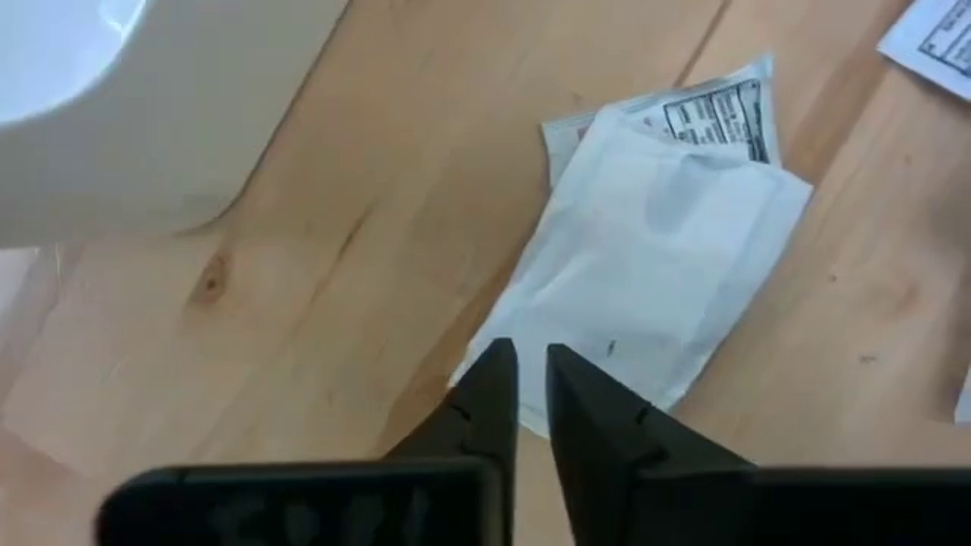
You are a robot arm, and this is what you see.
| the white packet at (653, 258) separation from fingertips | 5 centimeters |
